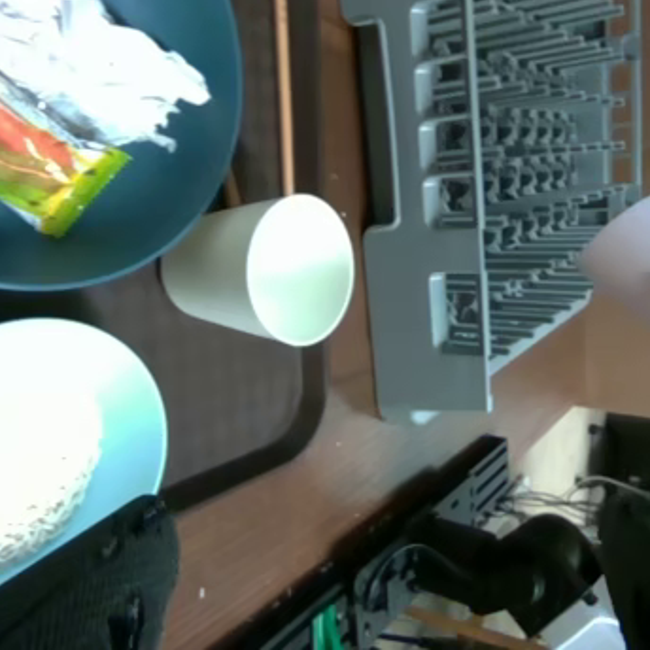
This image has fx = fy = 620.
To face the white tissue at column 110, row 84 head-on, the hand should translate 5.0 inches left and 1.7 inches up.
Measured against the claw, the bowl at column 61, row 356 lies left.
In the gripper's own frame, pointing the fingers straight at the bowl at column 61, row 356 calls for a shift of 5.5 inches left and 2.4 inches down.
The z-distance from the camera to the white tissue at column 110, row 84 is 11.0 inches.
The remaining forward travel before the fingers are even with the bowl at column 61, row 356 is 6.2 inches.
